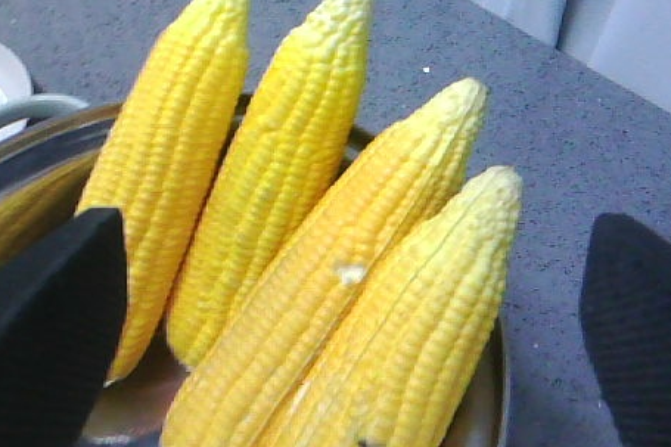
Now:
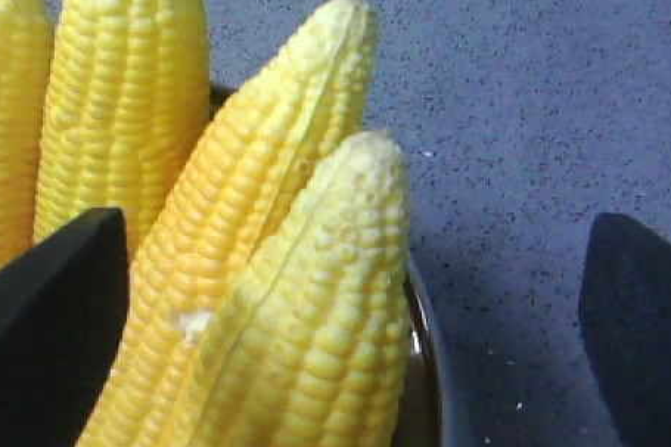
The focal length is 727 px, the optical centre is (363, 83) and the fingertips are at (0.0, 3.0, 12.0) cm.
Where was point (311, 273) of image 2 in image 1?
[465, 242]
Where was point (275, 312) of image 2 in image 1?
[441, 261]
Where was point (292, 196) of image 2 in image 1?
[426, 201]
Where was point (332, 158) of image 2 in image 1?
[481, 178]
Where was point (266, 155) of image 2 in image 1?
[414, 171]
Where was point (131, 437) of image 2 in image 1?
[291, 345]
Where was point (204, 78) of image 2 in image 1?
[353, 114]
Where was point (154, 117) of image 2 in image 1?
[327, 134]
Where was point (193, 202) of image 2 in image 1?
[359, 194]
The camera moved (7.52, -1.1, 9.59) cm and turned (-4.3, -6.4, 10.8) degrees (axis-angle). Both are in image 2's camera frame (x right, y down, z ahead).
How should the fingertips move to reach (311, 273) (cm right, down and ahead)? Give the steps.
Match in image 1: (465, 242)
Lens distortion: small
With the camera's turn undone = (465, 242) rotated by (4.3, 6.4, -10.8) degrees = (571, 159)
Parallax in x = 571 - 311 = 260 px
Pixels from centre = 571 - 363 = 208 px
Depth = (focal length * move right - pixels from centre * move ahead) / parallax = (727 * 7.52 - 208 * 9.59) / 260 = (5467.04 - 1994.72) / 260 = 3472.32 / 260 = 13.4 cm
Right of the camera = (x - centre x) * depth / focal length = (311 - 363) * 13.4 / 727 = -1.0 cm
Down from the camera = (y - centre y) * depth / focal length = (273 - 83) * 13.4 / 727 = 3.5 cm
Offset = (right, down, depth) - fingertips = (-1.0, 3.5, 13.4) - (0.0, 3.0, 12.0) = (-1.0, 0.5, 1.4) cm
Between the fingers? maybe
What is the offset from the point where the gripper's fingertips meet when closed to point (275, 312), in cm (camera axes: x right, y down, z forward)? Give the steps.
Match in image 1: (441, 261)
Lens distortion: small
With the camera's turn undone = (441, 261) rotated by (4.3, 6.4, -10.8) degrees = (550, 182)
Parallax in x = 550 - 275 = 275 px
Pixels from centre = 550 - 363 = 187 px
Depth = (focal length * move right - pixels from centre * move ahead) / parallax = (727 * 7.52 - 187 * 9.59) / 275 = (5467.04 - 1793.33) / 275 = 3673.71 / 275 = 13.4 cm
Right of the camera = (x - centre x) * depth / focal length = (275 - 363) * 13.4 / 727 = -1.6 cm
Down from the camera = (y - centre y) * depth / focal length = (312 - 83) * 13.4 / 727 = 4.2 cm
Offset = (right, down, depth) - fingertips = (-1.6, 4.2, 13.4) - (0.0, 3.0, 12.0) = (-1.6, 1.2, 1.4) cm
Between the fingers? maybe
